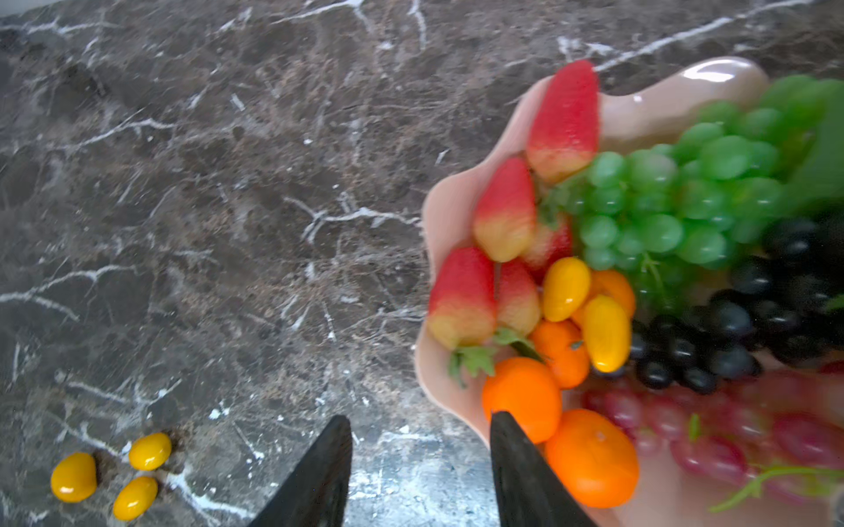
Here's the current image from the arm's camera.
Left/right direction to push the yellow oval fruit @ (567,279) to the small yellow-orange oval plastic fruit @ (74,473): left.
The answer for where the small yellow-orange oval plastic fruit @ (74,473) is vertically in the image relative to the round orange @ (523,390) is down.
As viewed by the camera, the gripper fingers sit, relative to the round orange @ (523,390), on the left.
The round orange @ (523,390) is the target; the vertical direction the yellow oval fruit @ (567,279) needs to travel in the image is down.
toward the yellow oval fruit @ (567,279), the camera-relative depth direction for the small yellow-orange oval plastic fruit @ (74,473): closer
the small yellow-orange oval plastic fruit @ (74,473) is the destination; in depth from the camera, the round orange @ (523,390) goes farther
